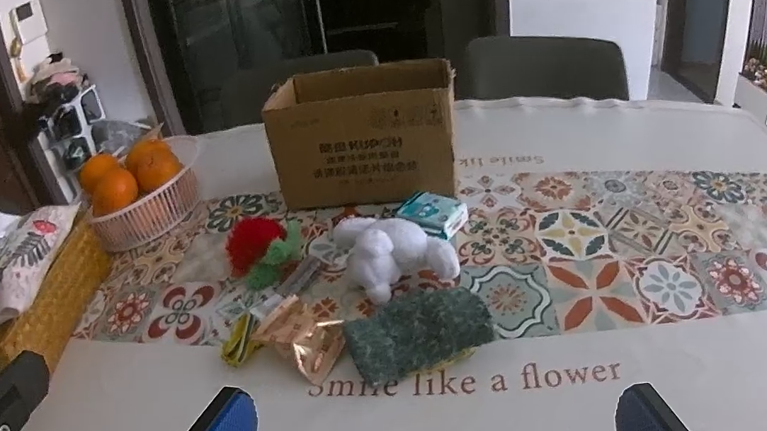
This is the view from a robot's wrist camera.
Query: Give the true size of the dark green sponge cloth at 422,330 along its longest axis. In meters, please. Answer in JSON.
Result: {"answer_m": 0.124}
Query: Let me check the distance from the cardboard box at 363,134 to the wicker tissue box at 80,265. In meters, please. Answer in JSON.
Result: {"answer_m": 0.441}
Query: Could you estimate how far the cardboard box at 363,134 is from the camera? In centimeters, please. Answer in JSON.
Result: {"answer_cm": 50.4}
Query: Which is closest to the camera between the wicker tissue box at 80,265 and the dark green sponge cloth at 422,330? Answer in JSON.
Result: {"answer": "dark green sponge cloth"}
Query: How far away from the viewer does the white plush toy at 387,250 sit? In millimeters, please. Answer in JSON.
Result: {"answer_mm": 421}
